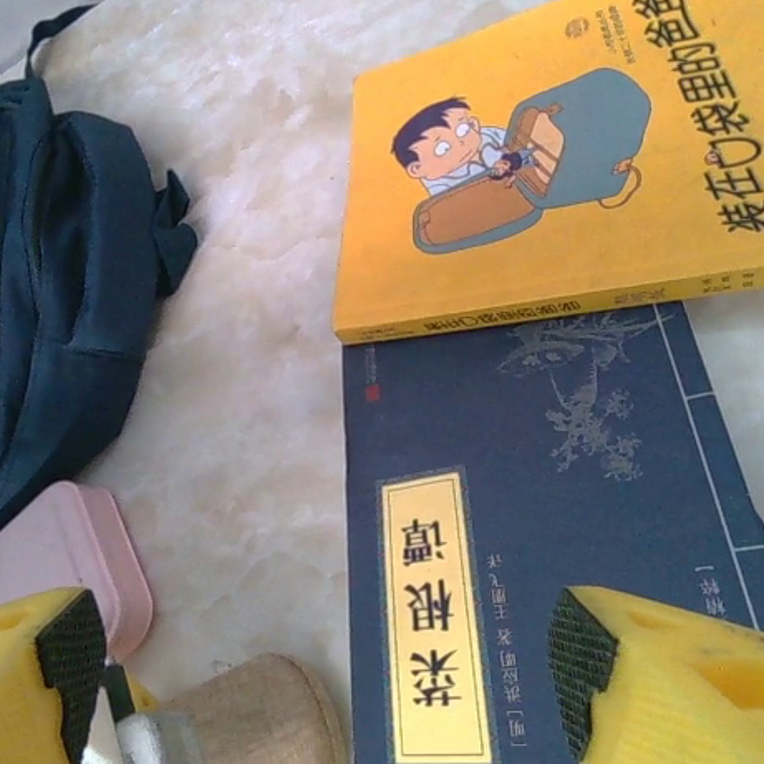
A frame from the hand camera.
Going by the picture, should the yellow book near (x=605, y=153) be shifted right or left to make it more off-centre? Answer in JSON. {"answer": "right"}
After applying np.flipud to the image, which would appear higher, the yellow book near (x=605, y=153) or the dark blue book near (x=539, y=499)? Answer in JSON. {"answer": "the dark blue book"}
